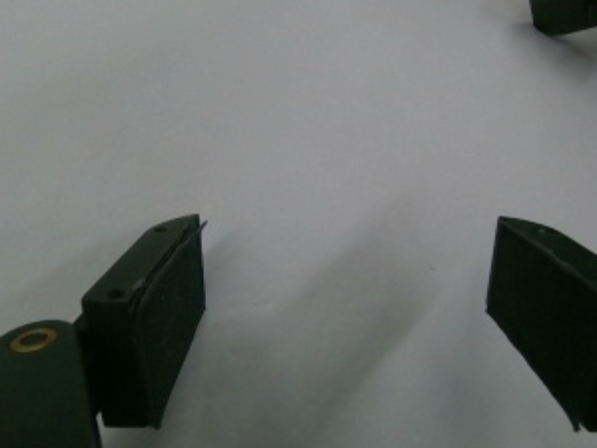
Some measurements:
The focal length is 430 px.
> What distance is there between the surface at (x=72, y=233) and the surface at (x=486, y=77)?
14.3 cm
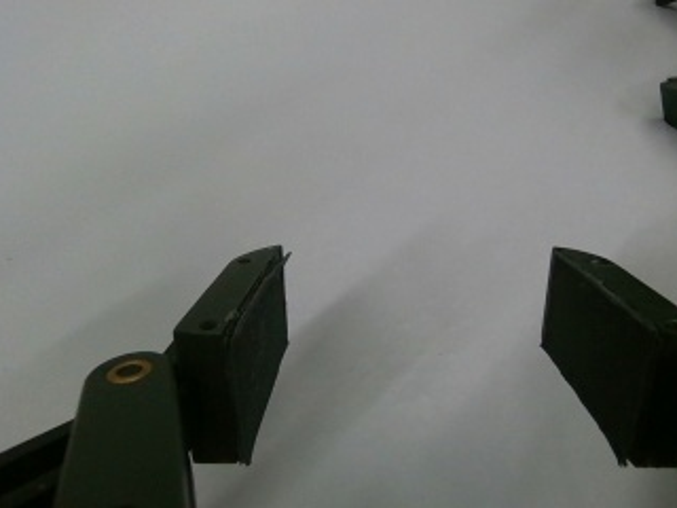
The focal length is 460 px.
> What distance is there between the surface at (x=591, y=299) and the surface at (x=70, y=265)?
13.4 cm
